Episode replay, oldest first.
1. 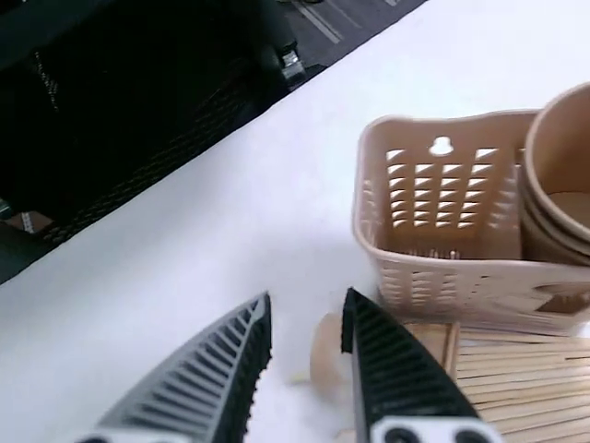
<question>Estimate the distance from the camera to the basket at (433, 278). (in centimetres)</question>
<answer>20.3 centimeters</answer>
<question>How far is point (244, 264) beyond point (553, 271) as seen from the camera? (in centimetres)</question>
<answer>17.5 centimeters</answer>
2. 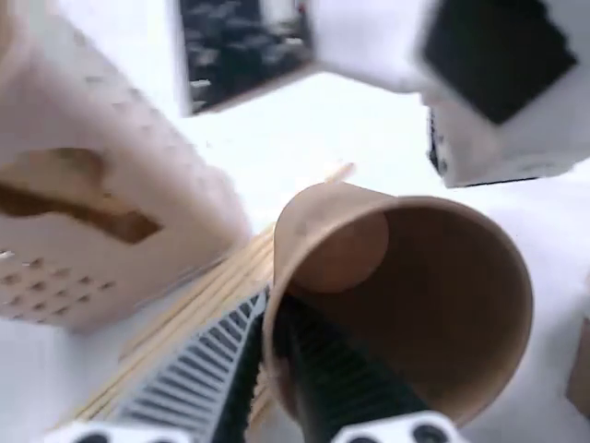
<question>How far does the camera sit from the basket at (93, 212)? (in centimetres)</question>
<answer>18.3 centimeters</answer>
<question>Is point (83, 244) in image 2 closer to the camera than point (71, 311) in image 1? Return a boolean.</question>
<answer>true</answer>
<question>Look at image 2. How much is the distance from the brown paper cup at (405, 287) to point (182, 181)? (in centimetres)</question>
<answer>10.9 centimeters</answer>
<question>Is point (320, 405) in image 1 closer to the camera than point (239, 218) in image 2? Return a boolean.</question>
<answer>false</answer>
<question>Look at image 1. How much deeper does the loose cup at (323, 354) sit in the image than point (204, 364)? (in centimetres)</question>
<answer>20.8 centimeters</answer>
